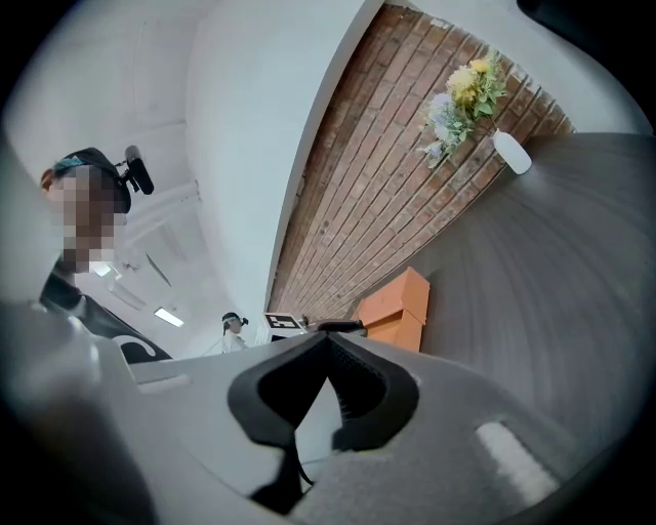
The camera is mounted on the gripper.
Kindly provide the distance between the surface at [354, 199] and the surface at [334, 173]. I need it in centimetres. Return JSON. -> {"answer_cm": 15.1}
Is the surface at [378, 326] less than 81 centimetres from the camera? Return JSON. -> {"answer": true}
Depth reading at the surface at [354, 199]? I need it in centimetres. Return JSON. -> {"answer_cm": 68.5}
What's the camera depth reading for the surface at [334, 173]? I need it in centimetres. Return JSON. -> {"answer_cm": 66.8}
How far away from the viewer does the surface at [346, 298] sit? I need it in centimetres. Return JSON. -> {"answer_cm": 110.5}
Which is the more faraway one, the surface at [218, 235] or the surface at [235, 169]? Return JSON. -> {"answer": "surface at [218, 235]"}
